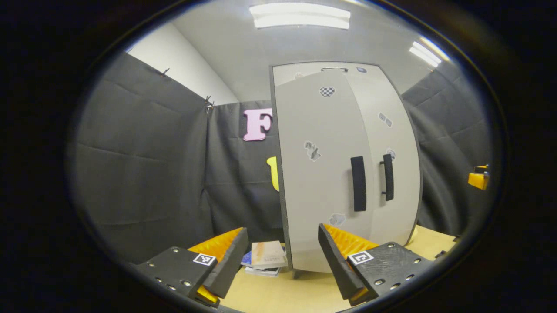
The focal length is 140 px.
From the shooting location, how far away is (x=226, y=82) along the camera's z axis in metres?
2.34

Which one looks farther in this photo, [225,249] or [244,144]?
[244,144]

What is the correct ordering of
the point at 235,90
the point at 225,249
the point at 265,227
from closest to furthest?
the point at 225,249 → the point at 265,227 → the point at 235,90

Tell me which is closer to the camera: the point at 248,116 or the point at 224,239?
the point at 224,239

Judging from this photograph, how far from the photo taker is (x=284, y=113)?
464mm

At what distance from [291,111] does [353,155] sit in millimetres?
261

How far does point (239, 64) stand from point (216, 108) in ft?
4.87

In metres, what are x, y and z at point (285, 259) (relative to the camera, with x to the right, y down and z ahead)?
(0.033, 0.645, 0.597)

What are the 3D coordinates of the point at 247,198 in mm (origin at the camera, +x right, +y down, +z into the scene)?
(-260, 350, 1053)

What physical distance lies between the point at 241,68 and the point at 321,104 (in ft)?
8.19

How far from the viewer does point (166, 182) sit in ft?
2.13

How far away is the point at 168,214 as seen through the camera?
59.1 cm

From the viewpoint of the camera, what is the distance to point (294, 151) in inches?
17.07

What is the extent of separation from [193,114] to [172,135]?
0.35 meters

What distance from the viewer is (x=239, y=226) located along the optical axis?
3.253 ft

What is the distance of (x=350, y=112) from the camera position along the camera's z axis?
0.34 meters

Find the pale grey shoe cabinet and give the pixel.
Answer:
[348,78]

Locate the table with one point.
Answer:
(304, 295)

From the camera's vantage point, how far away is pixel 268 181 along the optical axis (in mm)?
1105
